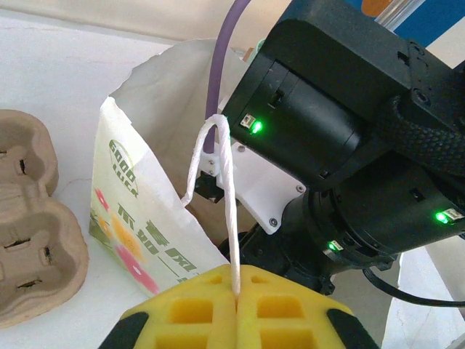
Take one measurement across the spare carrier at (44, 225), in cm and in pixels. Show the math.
Physical span ≈ 19.1 cm
Opposite edges: (44, 126), (44, 312)
Apparent span = 312 - 126 = 186 px
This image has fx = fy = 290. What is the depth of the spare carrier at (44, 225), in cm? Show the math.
Distance = focal length × physical span / apparent span = 290 × 19.1 / 186 = 29.8 cm
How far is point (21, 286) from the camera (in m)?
0.276
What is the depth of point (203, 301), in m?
0.071
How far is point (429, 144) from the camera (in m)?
0.098
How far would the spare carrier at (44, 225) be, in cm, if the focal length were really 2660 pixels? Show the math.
Distance = focal length × physical span / apparent span = 2660 × 19.1 / 186 = 273.2 cm
